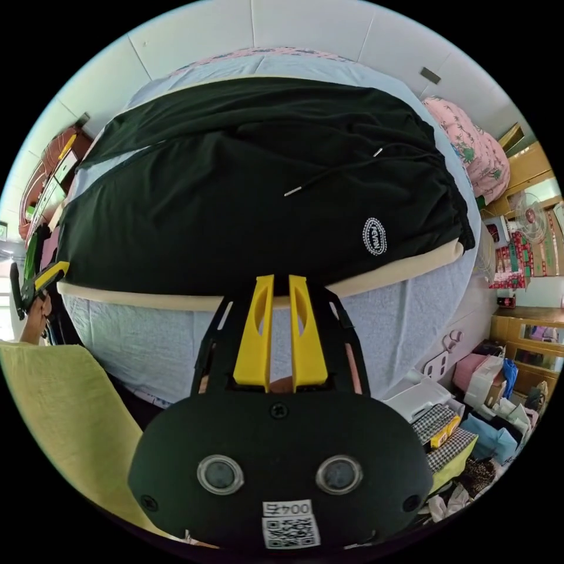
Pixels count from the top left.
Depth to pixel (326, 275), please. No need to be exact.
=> About 16 cm.
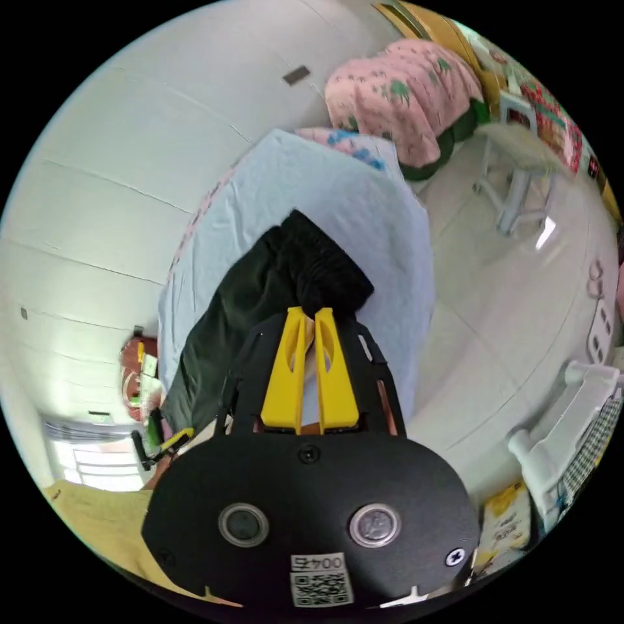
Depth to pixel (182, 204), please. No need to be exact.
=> About 71 cm.
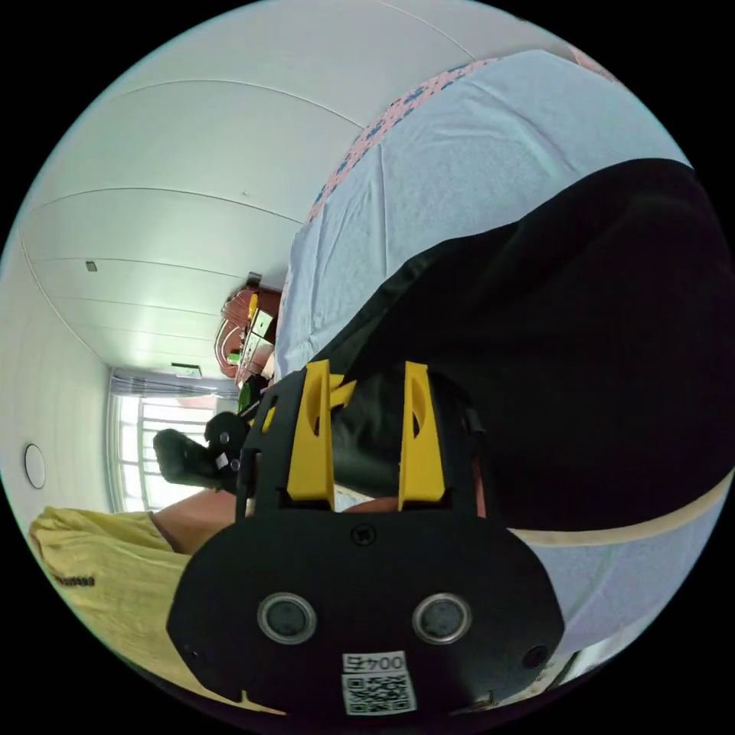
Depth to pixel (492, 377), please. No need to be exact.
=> About 14 cm.
